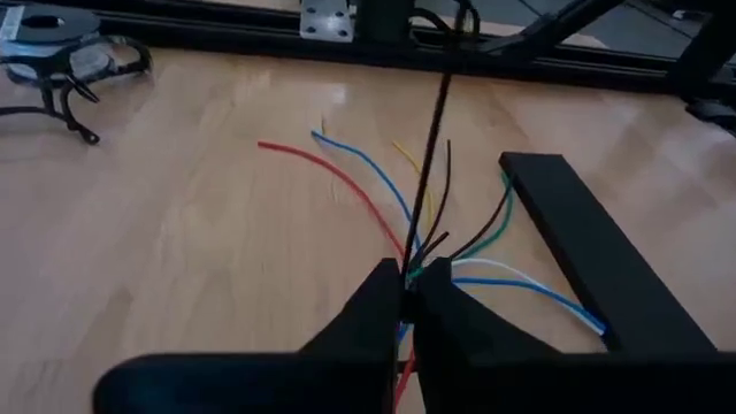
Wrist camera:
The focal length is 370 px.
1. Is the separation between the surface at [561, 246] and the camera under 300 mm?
yes
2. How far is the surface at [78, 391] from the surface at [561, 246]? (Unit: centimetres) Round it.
24 cm
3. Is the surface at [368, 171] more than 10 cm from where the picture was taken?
yes
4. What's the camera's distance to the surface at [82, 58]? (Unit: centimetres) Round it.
The depth is 25 cm.
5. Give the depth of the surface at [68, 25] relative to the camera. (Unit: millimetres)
269 mm.
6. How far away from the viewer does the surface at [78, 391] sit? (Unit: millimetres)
I'd estimate 137 mm.
